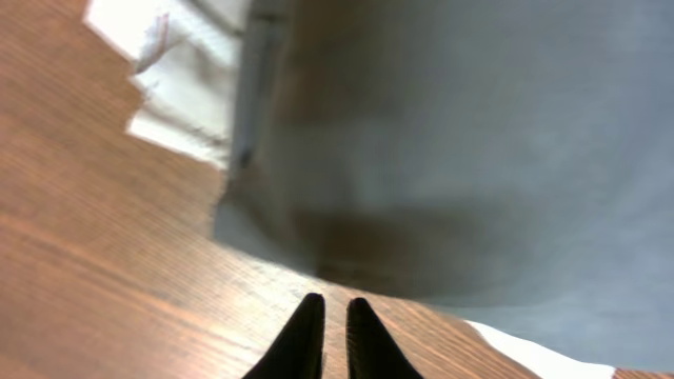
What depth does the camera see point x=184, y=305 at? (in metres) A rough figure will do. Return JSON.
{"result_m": 0.21}
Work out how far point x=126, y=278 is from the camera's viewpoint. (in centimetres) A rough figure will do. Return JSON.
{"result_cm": 21}
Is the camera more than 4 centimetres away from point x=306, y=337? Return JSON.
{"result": true}
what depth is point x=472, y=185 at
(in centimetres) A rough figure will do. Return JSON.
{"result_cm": 13}
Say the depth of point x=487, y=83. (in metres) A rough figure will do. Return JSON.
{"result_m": 0.13}
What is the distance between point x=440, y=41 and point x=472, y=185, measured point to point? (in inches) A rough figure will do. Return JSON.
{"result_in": 2}
